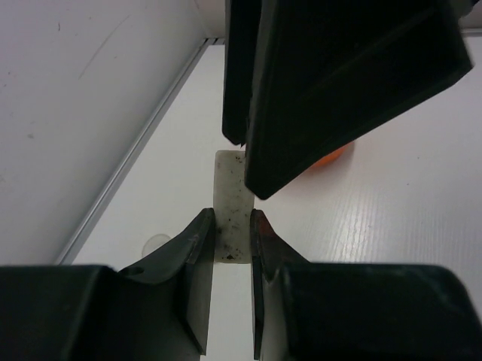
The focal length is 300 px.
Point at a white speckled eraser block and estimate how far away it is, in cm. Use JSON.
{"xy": [232, 197], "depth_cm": 14.1}
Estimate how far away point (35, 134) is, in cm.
45.9
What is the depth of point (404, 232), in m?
0.357
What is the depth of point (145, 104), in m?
0.643
